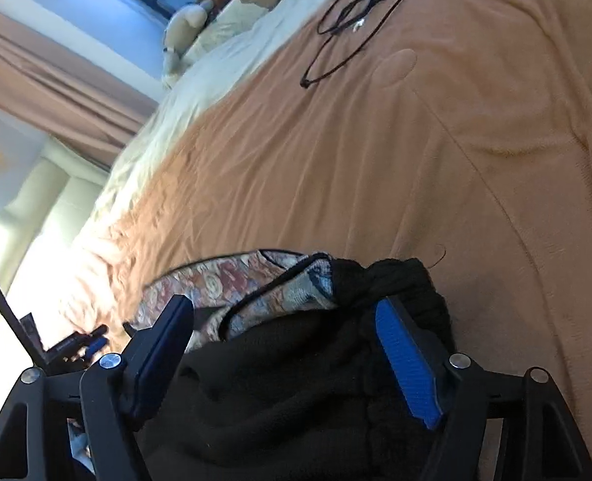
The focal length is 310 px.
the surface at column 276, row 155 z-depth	449 millimeters.
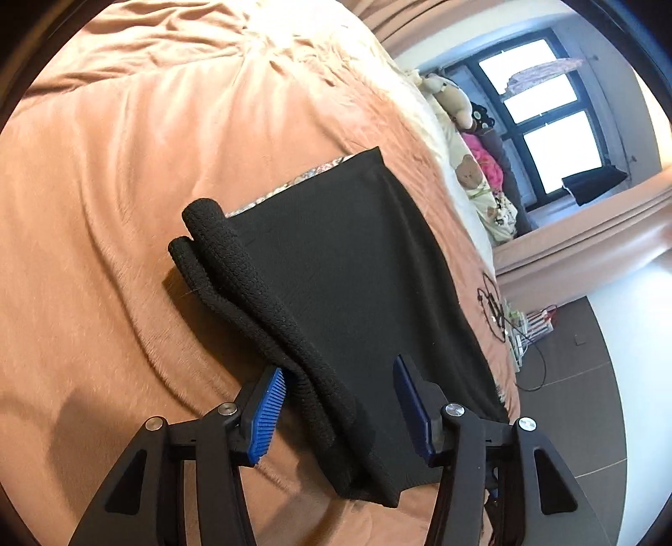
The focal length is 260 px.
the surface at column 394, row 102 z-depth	571 millimeters.
